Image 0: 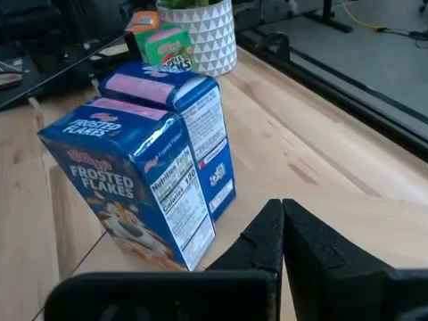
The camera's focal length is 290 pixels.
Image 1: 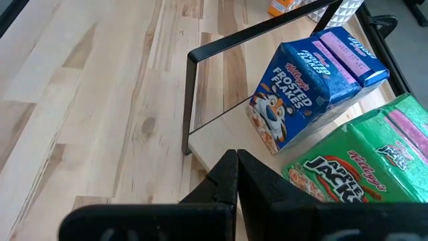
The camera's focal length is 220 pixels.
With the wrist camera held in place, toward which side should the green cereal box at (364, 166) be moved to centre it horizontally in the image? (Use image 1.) left
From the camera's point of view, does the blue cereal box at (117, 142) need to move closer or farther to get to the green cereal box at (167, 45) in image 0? farther
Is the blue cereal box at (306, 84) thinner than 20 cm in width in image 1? yes
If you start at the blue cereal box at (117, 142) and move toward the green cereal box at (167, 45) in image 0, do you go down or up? up
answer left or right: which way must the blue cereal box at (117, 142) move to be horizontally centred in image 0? right
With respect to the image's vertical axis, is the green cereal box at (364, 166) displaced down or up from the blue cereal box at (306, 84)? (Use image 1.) down
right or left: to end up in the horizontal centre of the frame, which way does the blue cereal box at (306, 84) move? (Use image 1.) left
